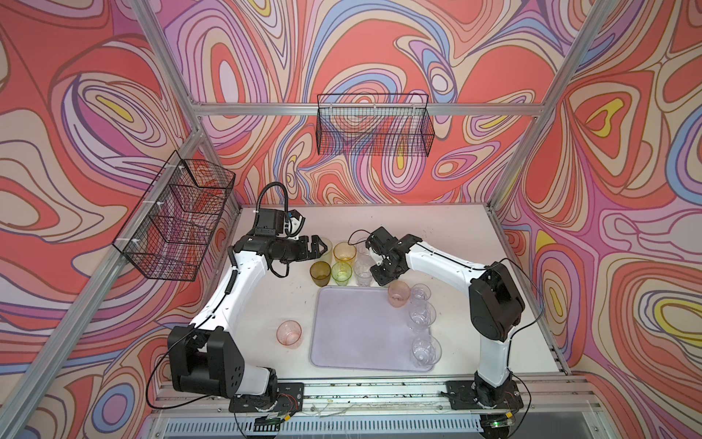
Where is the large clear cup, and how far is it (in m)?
(426, 352), 0.825 m
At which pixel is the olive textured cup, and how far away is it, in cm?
(320, 271), 97.5 cm
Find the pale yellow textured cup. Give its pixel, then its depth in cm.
(327, 256), 94.5 cm
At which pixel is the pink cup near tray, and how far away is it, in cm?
(289, 333), 86.1 cm
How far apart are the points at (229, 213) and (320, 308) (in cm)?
64.4
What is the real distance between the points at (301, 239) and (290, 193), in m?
0.540
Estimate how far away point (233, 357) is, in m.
0.439
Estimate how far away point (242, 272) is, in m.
0.516
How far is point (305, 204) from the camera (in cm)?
126.3
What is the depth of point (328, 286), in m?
0.965
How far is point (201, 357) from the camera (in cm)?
45.1
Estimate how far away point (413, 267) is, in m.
0.652
